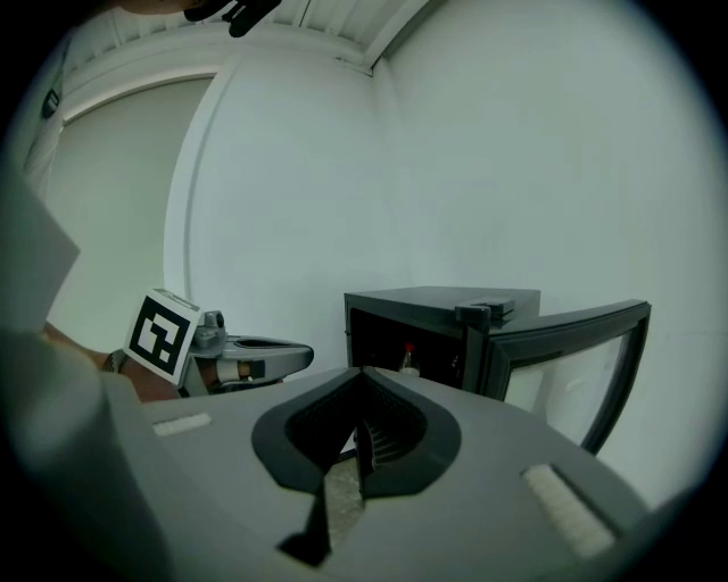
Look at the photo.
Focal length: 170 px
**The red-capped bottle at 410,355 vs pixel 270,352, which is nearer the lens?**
Pixel 270,352.

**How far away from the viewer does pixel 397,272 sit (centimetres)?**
Roughly 85.4 centimetres.

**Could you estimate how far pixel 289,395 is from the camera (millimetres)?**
Maybe 69 millimetres.

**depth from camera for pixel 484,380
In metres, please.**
I'd say 0.110 metres.

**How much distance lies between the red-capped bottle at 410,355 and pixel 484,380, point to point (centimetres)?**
~37.6 centimetres

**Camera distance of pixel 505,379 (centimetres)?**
About 10.2 centimetres.

